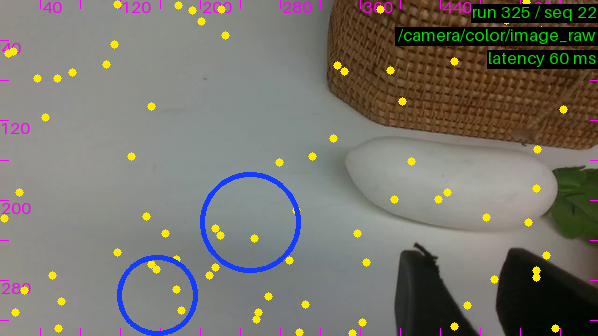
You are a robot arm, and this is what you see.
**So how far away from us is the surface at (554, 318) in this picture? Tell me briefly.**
About 94 millimetres from the camera.

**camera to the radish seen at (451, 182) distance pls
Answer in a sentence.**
The radish seen at (451, 182) sits about 243 millimetres away.

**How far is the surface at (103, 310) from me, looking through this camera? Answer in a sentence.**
Its depth is about 205 millimetres.

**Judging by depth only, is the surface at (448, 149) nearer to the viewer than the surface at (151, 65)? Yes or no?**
yes

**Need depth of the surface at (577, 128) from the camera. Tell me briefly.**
About 340 millimetres.

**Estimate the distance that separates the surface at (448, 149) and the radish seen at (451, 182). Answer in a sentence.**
The distance is about 23 millimetres.

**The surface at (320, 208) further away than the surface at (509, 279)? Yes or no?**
yes

